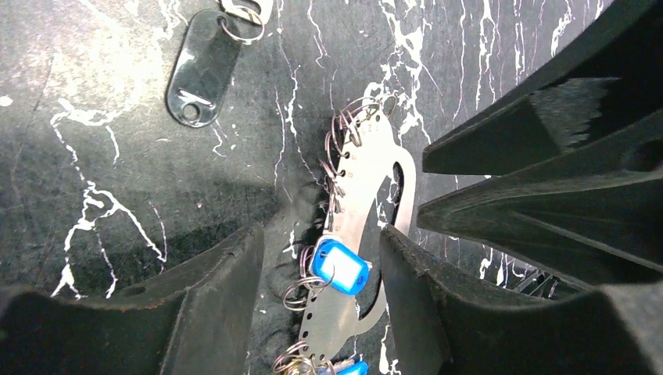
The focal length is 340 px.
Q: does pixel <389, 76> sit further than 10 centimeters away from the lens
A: Yep
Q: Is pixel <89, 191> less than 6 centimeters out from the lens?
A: Nope
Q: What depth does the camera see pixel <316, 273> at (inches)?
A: 7.1 inches
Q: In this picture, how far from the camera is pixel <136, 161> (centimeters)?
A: 12.8 centimeters
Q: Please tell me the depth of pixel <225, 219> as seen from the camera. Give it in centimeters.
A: 15.4 centimeters
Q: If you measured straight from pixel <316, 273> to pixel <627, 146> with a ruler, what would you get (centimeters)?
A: 13.6 centimeters
